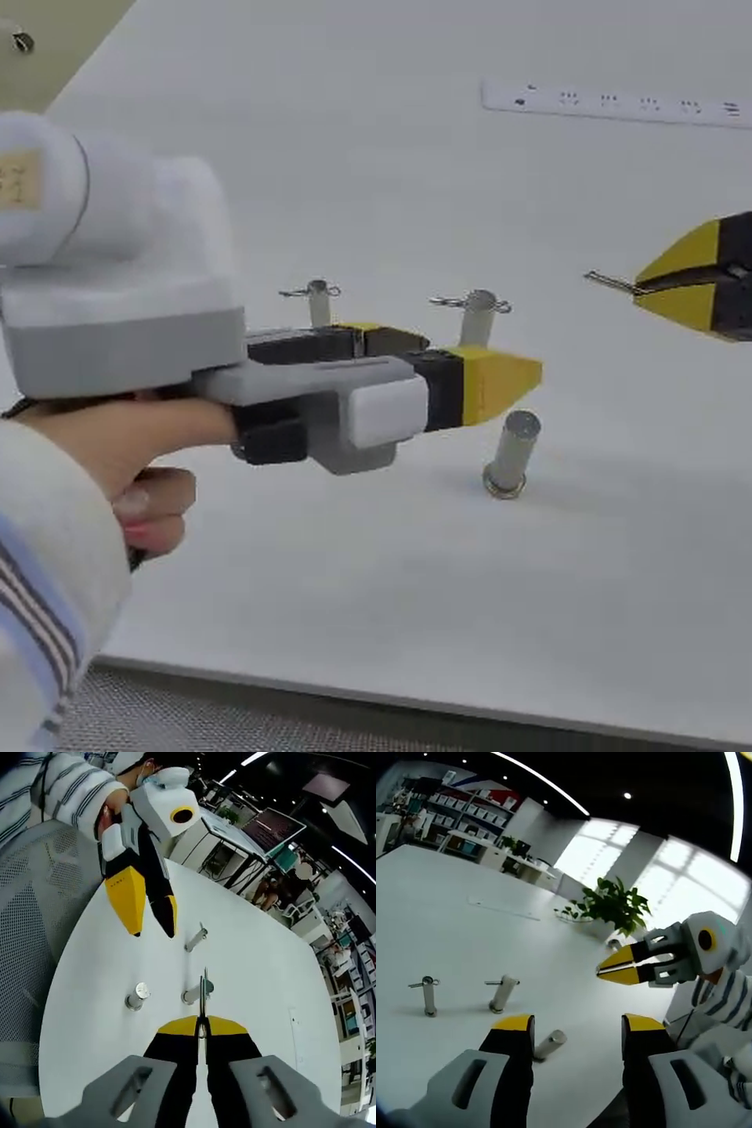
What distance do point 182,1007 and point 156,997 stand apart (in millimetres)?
47

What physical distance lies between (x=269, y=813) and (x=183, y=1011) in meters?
0.924

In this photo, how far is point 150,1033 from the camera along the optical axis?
0.211m

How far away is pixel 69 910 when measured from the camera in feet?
0.845

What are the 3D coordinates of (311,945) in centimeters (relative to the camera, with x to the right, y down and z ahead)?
(272.5, 9.7, 293.8)

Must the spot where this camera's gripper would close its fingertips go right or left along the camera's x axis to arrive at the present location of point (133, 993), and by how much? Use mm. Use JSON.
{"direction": "left", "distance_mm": 81}

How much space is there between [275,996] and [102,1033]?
1.408 feet

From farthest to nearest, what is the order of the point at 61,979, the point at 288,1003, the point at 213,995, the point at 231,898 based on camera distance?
the point at 231,898
the point at 288,1003
the point at 213,995
the point at 61,979

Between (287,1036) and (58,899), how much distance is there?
0.615m

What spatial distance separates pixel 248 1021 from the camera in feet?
1.004

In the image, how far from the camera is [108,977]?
22.6 centimetres

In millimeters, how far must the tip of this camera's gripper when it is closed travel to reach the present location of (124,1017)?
137

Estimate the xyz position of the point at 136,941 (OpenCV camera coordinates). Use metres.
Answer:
(-0.093, 0.002, 0.288)

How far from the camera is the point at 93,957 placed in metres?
0.230

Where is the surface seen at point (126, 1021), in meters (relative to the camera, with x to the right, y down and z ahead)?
(-0.088, 0.115, 0.203)

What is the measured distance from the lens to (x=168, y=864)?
49.7 cm

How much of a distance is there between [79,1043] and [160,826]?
0.935 feet

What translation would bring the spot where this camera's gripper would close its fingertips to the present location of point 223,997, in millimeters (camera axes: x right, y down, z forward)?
(62, 51, 189)

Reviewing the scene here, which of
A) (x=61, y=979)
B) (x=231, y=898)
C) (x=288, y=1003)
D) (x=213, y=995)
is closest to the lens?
(x=61, y=979)

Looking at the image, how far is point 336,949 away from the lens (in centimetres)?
259.8

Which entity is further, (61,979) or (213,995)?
(213,995)

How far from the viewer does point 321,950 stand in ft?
9.124

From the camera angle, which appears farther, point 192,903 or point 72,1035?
point 192,903

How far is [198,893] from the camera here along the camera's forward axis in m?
0.483

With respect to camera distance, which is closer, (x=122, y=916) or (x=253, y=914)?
(x=122, y=916)

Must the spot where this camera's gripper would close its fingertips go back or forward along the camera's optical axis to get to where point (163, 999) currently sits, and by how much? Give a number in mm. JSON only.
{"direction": "forward", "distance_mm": 128}

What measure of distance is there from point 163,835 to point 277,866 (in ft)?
5.915
